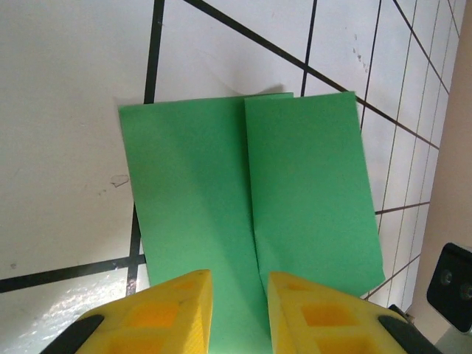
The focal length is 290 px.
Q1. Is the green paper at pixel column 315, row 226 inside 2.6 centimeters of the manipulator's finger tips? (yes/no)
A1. No

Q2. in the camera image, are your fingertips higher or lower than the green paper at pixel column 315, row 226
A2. Lower

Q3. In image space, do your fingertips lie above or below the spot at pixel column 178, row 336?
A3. Above

